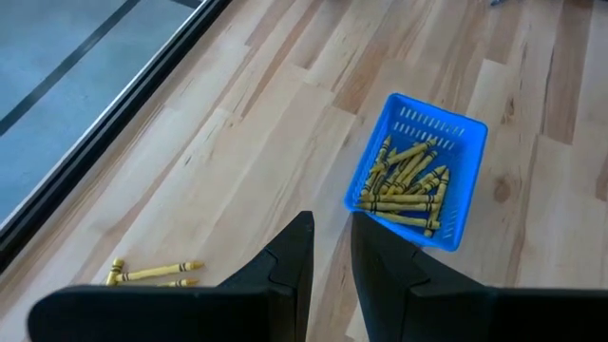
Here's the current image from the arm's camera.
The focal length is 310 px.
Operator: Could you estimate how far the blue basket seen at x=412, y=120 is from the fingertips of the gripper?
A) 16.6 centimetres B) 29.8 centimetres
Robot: B)
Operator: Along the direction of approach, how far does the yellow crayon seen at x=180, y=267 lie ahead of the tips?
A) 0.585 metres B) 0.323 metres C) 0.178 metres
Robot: C)
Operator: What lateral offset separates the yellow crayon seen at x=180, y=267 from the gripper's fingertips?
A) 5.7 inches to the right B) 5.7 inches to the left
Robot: B)
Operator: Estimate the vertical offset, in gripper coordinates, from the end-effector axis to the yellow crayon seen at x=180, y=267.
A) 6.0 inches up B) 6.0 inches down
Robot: B)
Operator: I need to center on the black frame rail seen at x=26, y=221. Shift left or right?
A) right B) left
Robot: B)
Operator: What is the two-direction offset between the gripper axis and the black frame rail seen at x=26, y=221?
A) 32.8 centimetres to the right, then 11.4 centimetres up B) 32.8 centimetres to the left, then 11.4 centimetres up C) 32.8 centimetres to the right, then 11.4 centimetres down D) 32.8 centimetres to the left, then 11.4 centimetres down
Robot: D)
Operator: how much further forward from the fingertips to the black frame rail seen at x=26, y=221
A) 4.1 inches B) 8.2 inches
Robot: B)
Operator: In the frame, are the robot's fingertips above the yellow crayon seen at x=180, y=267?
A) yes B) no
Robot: A)
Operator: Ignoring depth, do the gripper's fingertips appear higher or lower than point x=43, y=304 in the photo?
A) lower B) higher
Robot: B)
